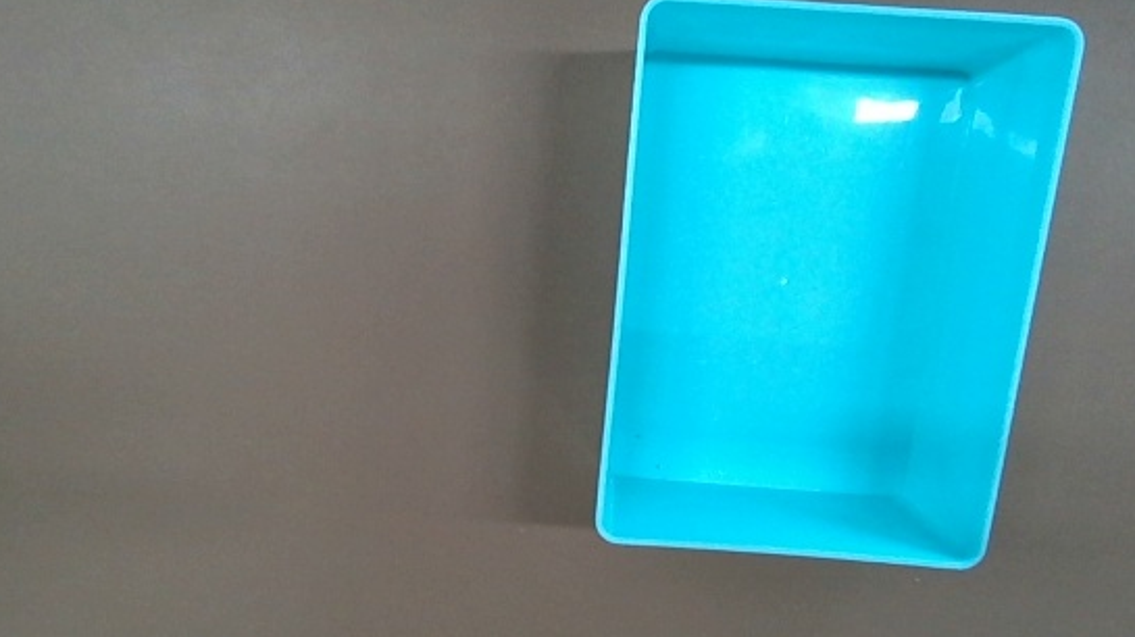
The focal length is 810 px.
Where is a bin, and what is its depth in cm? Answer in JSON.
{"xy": [834, 277], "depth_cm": 56.2}
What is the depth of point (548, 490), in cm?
60.2
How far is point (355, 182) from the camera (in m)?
0.56
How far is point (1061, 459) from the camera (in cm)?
58.1
